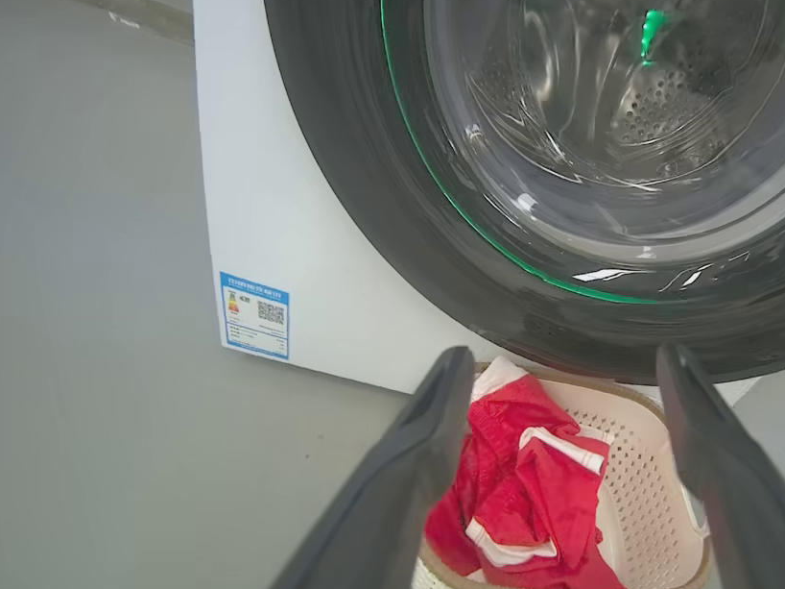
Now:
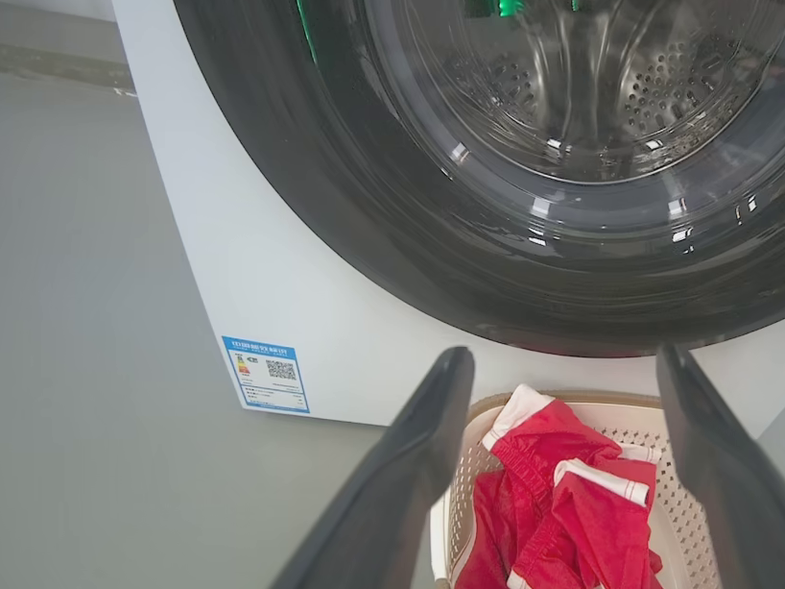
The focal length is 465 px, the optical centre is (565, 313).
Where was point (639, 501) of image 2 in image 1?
[594, 469]
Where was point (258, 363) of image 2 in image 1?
[250, 303]
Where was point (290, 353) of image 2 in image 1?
[284, 297]
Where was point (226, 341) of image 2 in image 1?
[223, 277]
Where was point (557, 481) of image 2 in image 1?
[522, 445]
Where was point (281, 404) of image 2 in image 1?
[262, 347]
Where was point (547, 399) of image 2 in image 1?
[521, 372]
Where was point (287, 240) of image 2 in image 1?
[307, 190]
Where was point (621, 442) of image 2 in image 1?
[580, 423]
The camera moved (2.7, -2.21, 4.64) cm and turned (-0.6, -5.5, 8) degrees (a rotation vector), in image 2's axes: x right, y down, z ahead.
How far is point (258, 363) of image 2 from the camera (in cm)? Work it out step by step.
Match in image 1: (250, 303)
Lens distortion: small
With the camera's turn undone = (250, 303) rotated by (0.6, 5.5, -8) degrees = (312, 337)
Shift in x = 312 − 258 = 54 px
Pixels from centre = 312 − 565 = -253 px
Depth = (focal length × move right − pixels from centre × move ahead) ÷ shift = (465 × 2.7 − (-253) × 4.64) ÷ 54 = (1255.5 − (-1173.92)) ÷ 54 = 2429.42 ÷ 54 = 45.0 cm
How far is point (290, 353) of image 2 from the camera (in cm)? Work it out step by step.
Match in image 1: (284, 297)
Lens distortion: small
With the camera's turn undone = (284, 297) rotated by (0.6, 5.5, -8) degrees = (342, 327)
Shift in x = 342 − 290 = 52 px
Pixels from centre = 342 − 565 = -223 px
Depth = (focal length × move right − pixels from centre × move ahead) ÷ shift = (465 × 2.7 − (-223) × 4.64) ÷ 52 = (1255.5 − (-1034.72)) ÷ 52 = 2290.22 ÷ 52 = 44.0 cm
